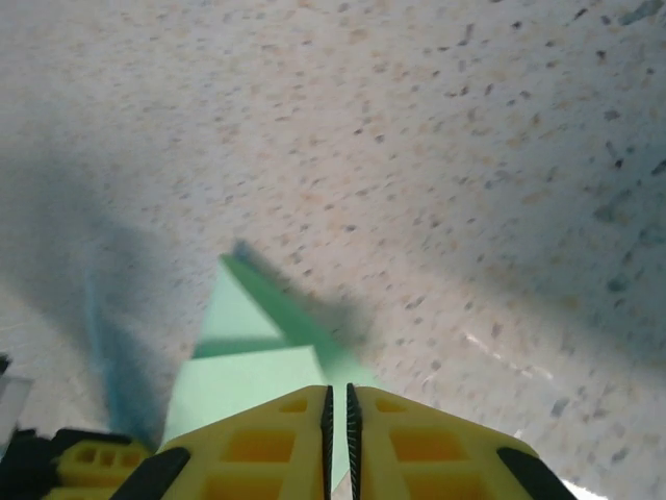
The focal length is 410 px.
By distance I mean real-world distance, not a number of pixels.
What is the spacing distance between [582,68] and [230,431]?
0.361ft

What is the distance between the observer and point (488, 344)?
4.62 inches

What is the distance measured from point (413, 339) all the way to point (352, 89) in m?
0.084

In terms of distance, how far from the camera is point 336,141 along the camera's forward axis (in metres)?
0.140

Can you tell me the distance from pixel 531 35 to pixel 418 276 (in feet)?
0.234

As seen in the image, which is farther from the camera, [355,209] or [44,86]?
[44,86]

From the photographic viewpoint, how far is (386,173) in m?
0.130

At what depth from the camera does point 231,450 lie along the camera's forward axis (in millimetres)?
64

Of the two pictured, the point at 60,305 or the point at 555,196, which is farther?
the point at 60,305

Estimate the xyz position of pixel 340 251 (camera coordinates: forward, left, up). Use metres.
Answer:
(0.145, -0.002, 0.001)

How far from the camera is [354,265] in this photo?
142 millimetres

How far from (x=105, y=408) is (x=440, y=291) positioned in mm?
270

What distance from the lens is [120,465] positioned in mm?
227

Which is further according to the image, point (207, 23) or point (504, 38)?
point (207, 23)

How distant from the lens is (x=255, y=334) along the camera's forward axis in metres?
0.163

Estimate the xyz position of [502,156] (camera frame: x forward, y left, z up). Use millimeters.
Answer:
(109, -45, 26)

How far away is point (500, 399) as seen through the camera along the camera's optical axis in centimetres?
11.7

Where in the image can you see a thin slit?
[335, 418]
